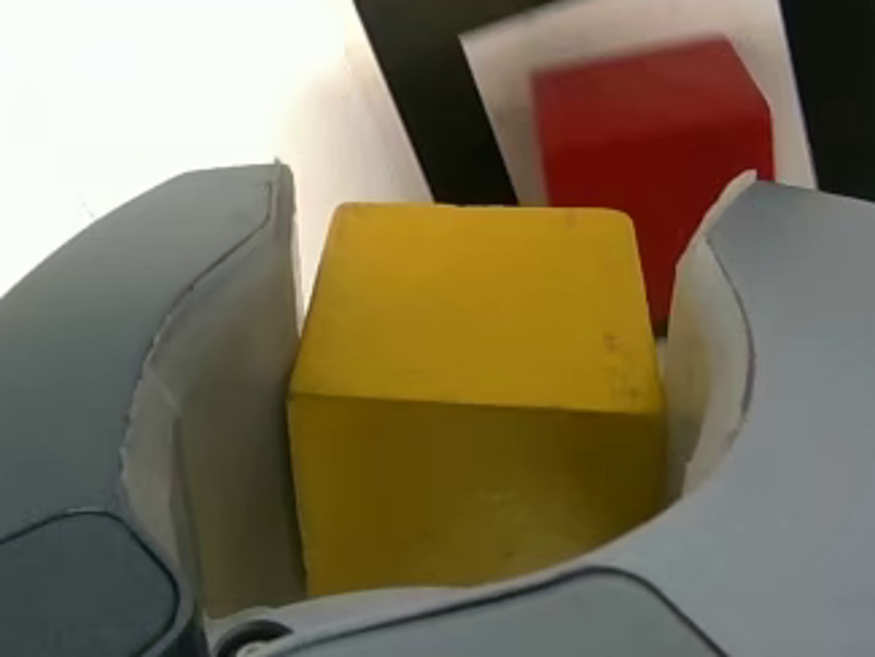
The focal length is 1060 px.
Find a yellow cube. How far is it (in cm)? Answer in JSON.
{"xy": [477, 432], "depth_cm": 10.9}
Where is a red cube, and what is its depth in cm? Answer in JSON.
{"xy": [644, 135], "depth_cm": 18.6}
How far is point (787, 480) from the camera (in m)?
0.07
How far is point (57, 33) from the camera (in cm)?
23.1
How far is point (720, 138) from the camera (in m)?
0.18
